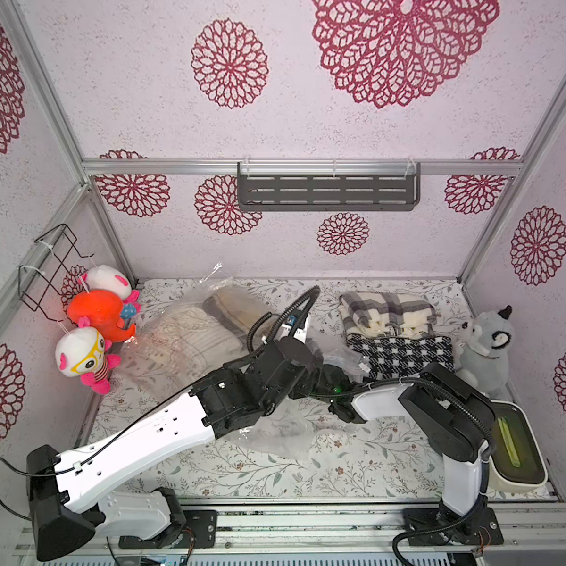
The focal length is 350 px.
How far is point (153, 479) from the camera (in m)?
0.82
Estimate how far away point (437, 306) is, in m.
1.17
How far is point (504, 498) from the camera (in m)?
0.80
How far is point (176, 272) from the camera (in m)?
1.24
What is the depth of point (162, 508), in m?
0.63
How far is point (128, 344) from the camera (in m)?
1.06
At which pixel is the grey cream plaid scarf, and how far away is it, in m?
(399, 315), 1.061 m
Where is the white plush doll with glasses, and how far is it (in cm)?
(79, 352), 80.1 cm
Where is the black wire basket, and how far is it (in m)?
(53, 259), 0.806 m
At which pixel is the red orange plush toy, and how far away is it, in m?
(103, 308), 0.901 m
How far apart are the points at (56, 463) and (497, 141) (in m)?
1.15
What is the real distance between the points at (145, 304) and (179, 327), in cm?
25.4
